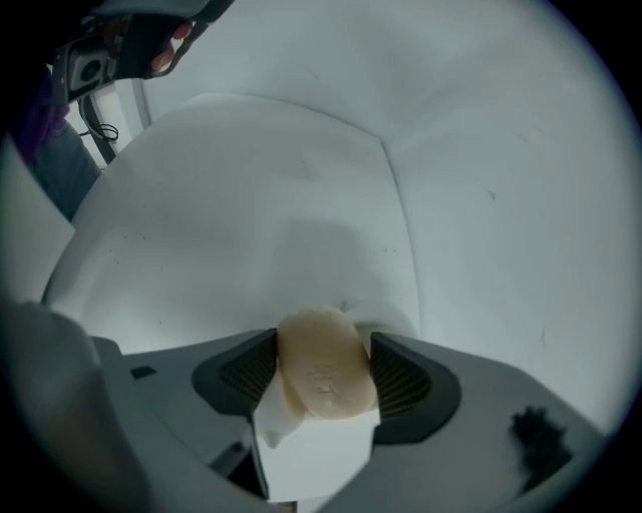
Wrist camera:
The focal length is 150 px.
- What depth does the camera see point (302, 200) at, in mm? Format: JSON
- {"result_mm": 202}
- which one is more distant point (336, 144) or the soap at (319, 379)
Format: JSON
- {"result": "point (336, 144)"}
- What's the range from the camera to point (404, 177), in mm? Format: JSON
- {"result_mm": 315}
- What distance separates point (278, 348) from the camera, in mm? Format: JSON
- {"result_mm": 86}
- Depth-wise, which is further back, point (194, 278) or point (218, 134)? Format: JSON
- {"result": "point (218, 134)"}
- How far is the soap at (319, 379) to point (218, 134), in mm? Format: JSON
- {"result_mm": 359}
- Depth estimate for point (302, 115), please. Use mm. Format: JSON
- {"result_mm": 286}
